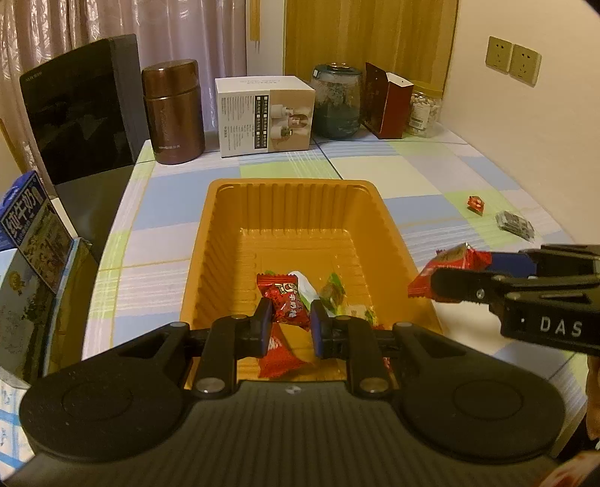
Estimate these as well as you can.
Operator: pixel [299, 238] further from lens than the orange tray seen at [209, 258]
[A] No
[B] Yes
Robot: [B]
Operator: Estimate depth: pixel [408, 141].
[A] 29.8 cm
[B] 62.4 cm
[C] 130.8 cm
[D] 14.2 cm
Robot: [B]
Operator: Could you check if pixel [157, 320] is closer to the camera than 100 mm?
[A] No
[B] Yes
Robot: [A]
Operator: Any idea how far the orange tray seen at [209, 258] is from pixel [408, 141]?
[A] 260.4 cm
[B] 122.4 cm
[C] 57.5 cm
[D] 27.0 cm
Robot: [C]
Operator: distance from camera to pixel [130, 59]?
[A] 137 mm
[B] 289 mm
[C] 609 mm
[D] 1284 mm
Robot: [C]
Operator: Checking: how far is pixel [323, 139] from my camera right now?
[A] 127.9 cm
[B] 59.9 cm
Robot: [B]
